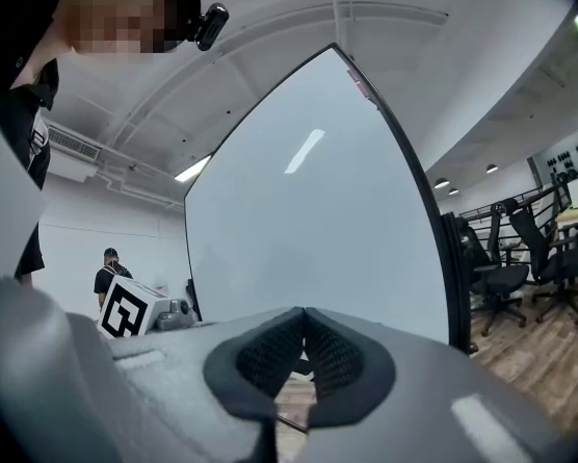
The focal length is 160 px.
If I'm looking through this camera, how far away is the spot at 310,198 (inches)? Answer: about 13.9 inches
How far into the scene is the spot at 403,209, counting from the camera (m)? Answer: about 0.229 meters
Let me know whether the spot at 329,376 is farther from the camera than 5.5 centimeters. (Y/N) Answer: Y
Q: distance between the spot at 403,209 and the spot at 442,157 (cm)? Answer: about 322.9 centimeters
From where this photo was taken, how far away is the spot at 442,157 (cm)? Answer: about 186.1 centimeters
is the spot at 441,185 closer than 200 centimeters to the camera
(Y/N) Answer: N
